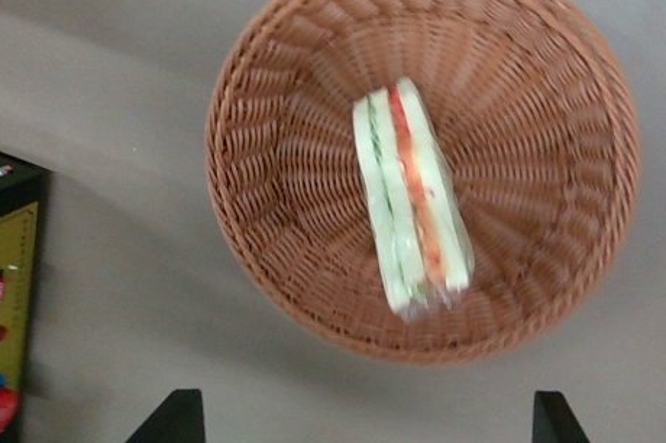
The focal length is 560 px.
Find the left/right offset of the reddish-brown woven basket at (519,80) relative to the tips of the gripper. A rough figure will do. Best guess: 9 centimeters to the right.
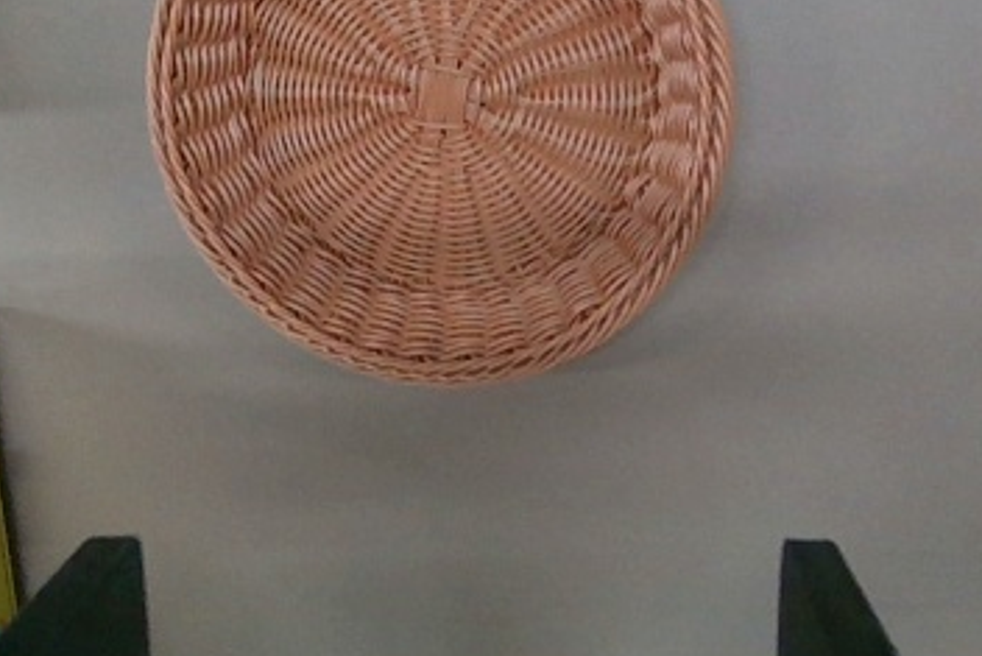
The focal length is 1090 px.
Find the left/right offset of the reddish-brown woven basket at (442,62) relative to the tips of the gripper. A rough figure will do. Best guess: 4 centimeters to the left.
